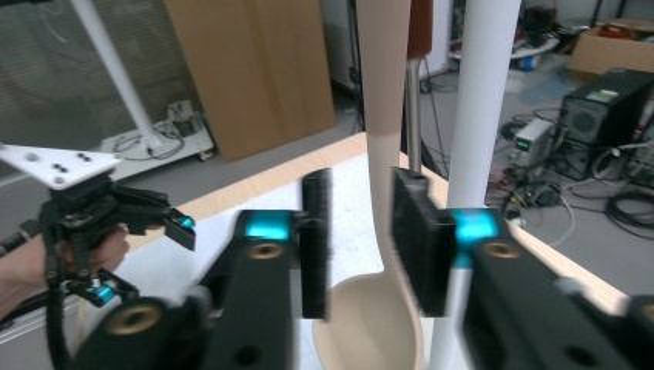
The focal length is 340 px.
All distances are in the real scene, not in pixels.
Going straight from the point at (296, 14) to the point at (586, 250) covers one hundred sixty-four centimetres.
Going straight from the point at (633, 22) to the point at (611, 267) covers one hundred ninety-four centimetres.
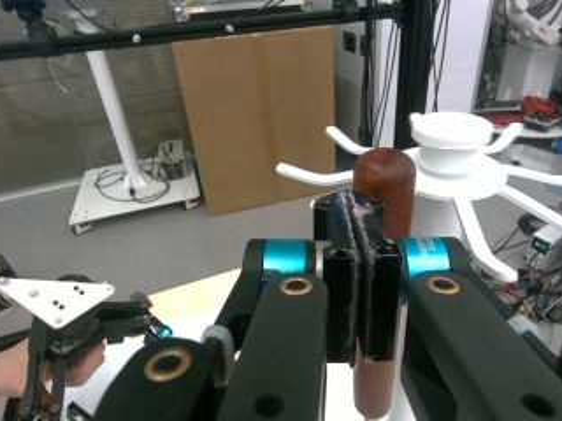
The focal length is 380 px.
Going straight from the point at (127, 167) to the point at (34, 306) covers one hundred ninety-seven centimetres.
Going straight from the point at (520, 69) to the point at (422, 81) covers one hundred seventy-two centimetres.
